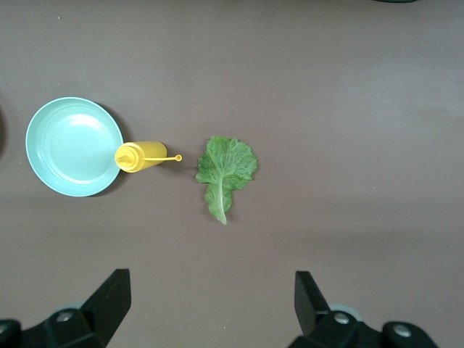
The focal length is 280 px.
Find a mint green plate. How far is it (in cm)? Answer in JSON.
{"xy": [73, 137], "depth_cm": 57.3}
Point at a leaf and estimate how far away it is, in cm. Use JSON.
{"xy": [228, 164], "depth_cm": 56.5}
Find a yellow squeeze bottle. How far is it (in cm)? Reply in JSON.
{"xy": [138, 156], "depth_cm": 43.1}
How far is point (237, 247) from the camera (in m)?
0.605
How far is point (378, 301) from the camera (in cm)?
61.5
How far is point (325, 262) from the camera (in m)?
0.605
